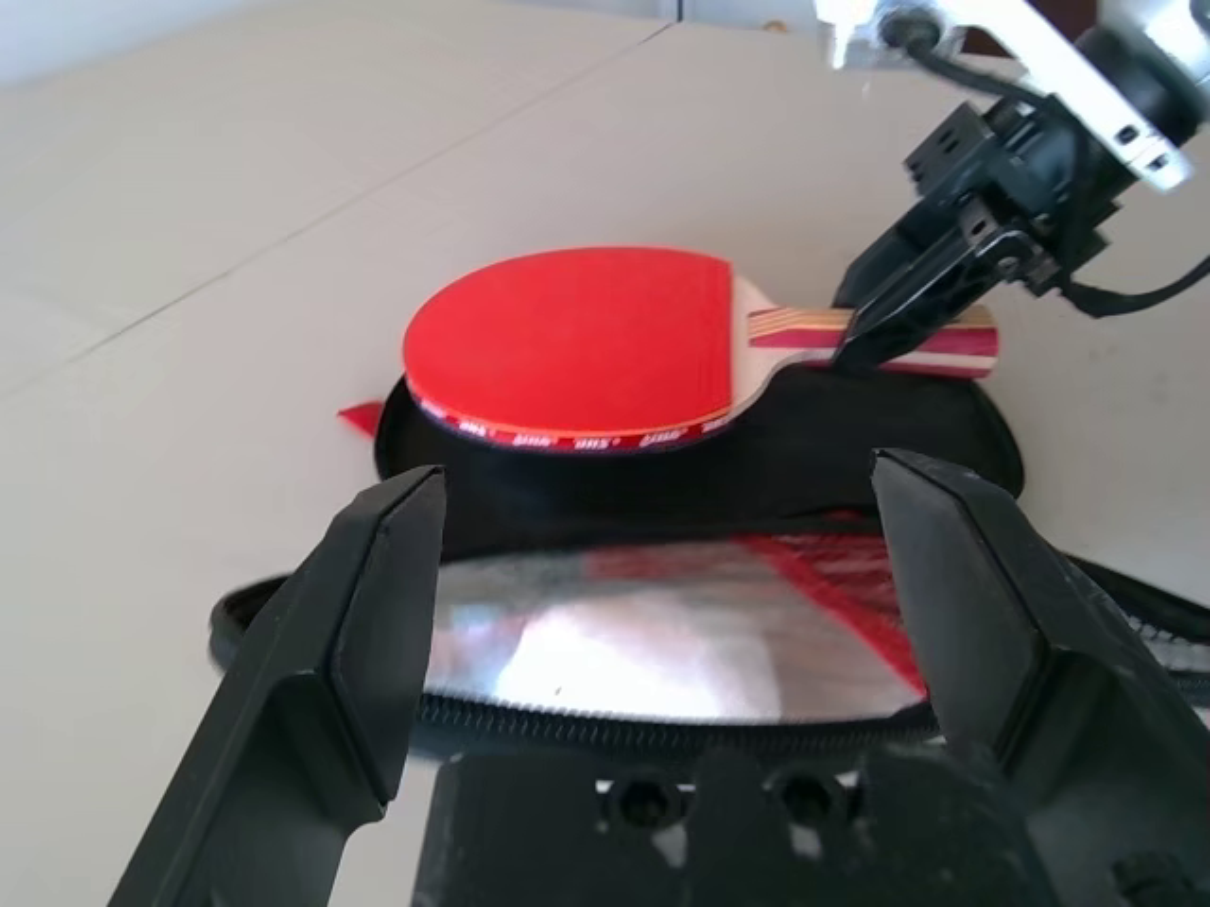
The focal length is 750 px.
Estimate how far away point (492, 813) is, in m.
0.061
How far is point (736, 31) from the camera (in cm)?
73.9
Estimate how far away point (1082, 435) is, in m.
0.331
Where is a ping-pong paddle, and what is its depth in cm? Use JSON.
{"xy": [573, 350], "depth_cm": 31.4}
